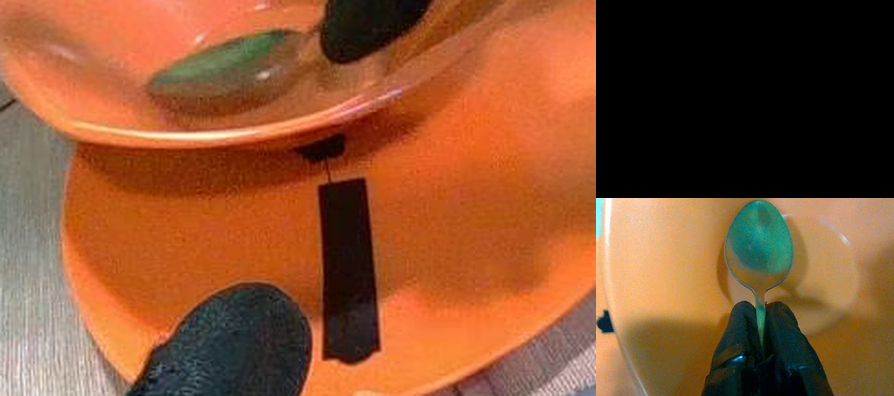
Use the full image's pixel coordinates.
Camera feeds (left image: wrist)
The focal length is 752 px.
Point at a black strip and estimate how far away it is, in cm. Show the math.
Location: (349, 264)
Edges: (324, 272), (376, 270)
Size in pixels = √((376 - 324)² + (272 - 270)²) = 52 px
Actual size ≈ 1.6 cm
Depth = focal length × actual size / size in pixels = 752 × 1.6 / 52 = 23.1 cm
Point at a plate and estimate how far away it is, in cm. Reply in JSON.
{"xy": [531, 185], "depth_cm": 25.0}
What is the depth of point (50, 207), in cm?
28.3
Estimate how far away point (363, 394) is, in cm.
20.2
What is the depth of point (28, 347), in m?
0.243
